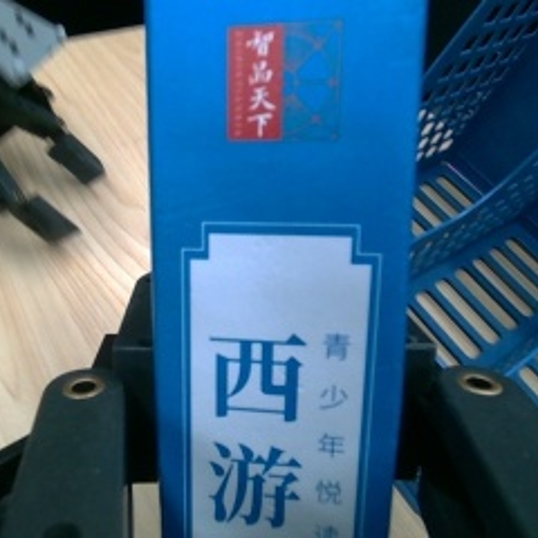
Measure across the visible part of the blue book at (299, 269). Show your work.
True size ≈ 3.4 cm
Endpoints: (153, 269), (406, 269)
Size in pixels = 406 - 153 = 253 px
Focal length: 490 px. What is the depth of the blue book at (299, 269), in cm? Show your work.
Depth = focal length · true size / size in pixels = 490 · 3.4 / 253 = 6.6 cm
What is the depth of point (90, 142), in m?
0.413
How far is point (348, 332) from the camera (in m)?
0.066
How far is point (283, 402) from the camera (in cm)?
6.9
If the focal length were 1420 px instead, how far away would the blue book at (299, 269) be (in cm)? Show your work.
Depth = focal length · true size / size in pixels = 1420 · 3.4 / 253 = 19.1 cm
